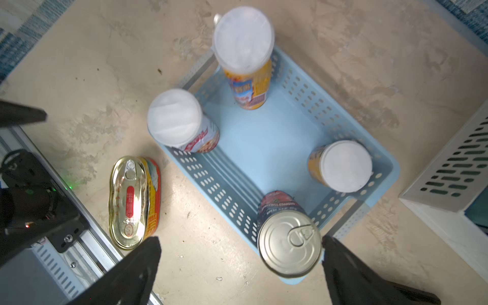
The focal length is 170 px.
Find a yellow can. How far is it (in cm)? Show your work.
Location: (343, 166)
Edge pixels: (328, 186), (354, 140)
Apparent size = √((354 - 328)² + (186 - 140)²) = 53 px
Physical size ≈ 6.9 cm
Depth = focal length · physical size / apparent size = 170 · 6.9 / 53 = 22.1 cm
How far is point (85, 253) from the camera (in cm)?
33.6
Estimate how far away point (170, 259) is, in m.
0.325
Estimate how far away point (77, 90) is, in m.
0.358
